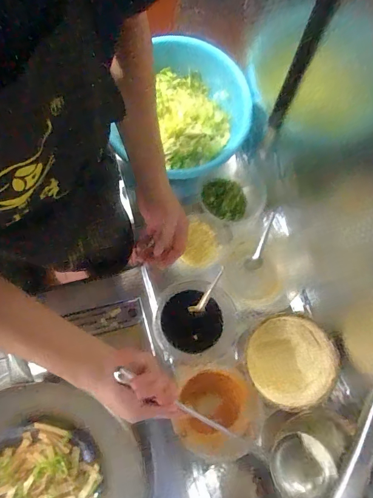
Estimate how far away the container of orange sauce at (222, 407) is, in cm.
73.6
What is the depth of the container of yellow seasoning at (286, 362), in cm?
68.7
